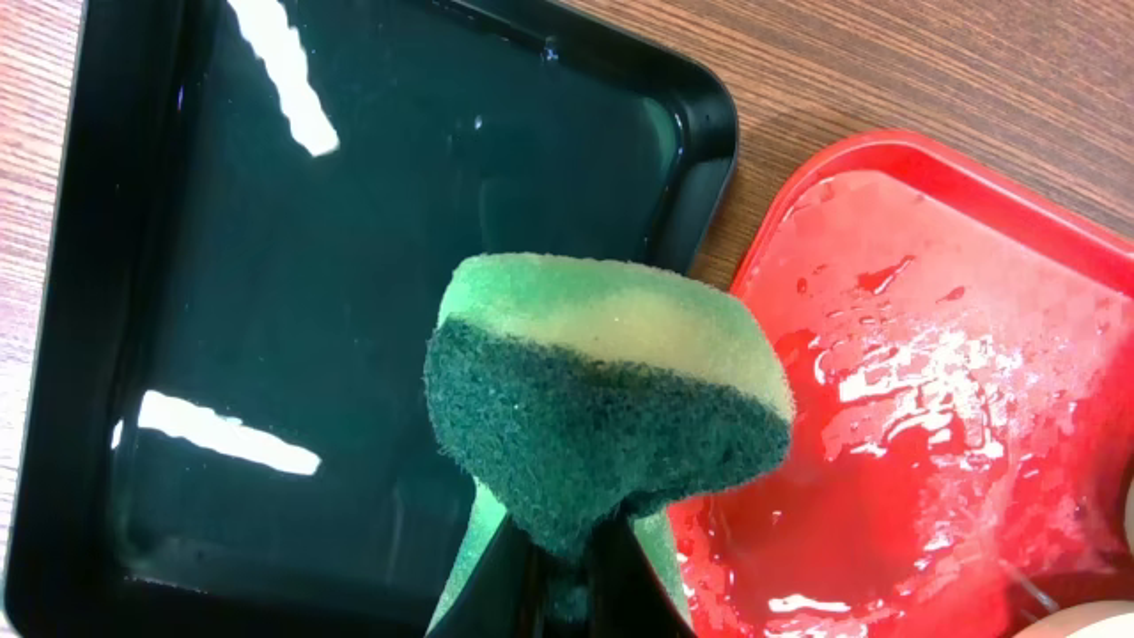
After a horizontal flip of this frame, like a selfie preview, where would the red tray at (934, 291) appear: left or right?
A: left
B: right
-> A: left
If the camera swivels sideways, in which direction, left or right, does the red tray at (934, 291) get centred before it is lost?
A: right
B: left
-> A: right
